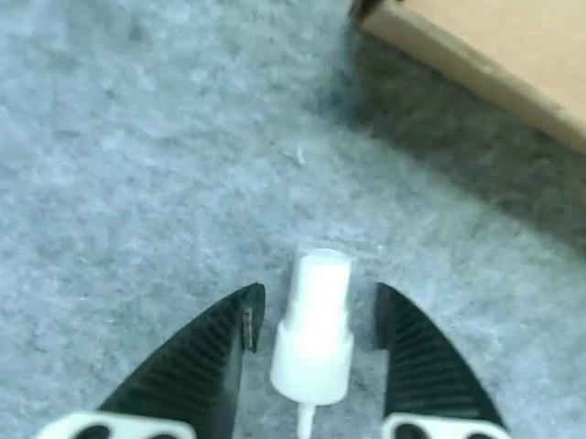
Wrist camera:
As for the spot at column 126, row 85 and the spot at column 540, row 397, the farther away is the spot at column 540, row 397.
The image puts the spot at column 337, row 252 at a depth of 120 millimetres.
The spot at column 559, row 298 has a depth from the camera of 123 millimetres.
From the lens, the spot at column 514, row 382 is about 134 millimetres away.
The camera sees the spot at column 215, row 261 at a depth of 123 millimetres.
